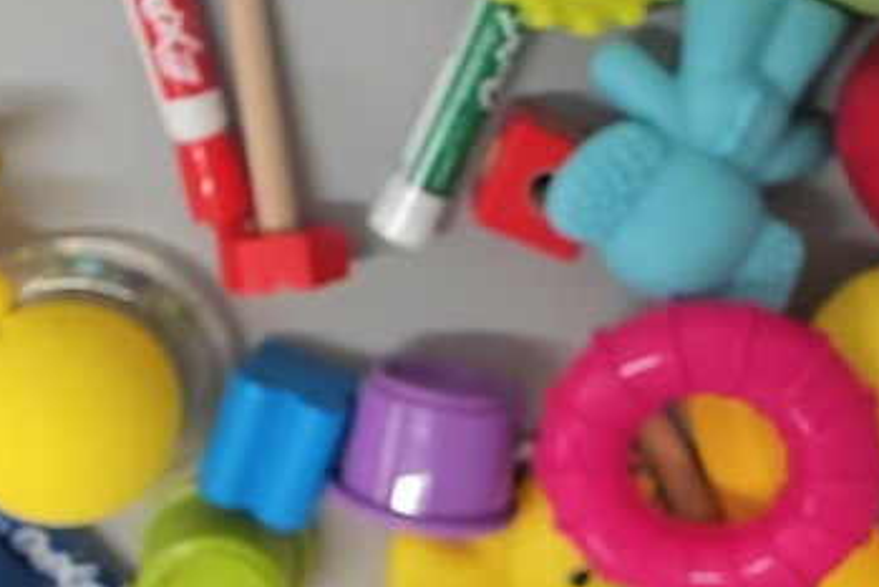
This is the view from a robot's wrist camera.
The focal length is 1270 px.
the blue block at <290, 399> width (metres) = 0.037
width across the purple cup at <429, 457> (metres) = 0.048
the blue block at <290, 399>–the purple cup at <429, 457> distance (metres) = 0.044
